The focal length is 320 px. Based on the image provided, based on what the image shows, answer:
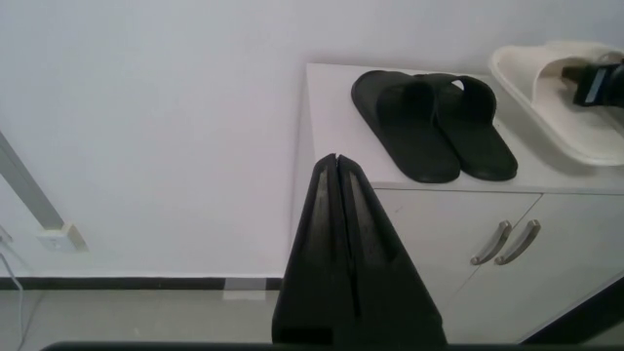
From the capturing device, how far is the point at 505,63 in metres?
0.447

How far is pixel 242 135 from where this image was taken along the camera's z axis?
666 mm

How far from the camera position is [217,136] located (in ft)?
2.174

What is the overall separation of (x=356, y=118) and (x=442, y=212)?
0.164m

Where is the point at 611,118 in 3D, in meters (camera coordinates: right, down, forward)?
(0.384, -0.076, 0.397)

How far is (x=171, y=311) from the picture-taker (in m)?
0.996

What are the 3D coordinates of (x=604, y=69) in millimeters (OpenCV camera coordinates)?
(345, -127, 366)

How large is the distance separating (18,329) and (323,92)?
3.685ft

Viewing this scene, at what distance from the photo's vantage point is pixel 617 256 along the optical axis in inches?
19.98

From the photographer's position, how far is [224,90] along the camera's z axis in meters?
0.601

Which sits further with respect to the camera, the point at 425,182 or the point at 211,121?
the point at 211,121

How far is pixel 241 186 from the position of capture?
761 mm

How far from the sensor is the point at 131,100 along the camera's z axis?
0.601 metres

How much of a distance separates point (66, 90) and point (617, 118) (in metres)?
0.862

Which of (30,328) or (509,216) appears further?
(30,328)

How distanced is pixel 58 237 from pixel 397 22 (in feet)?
3.023

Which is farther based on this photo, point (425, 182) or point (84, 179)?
point (84, 179)
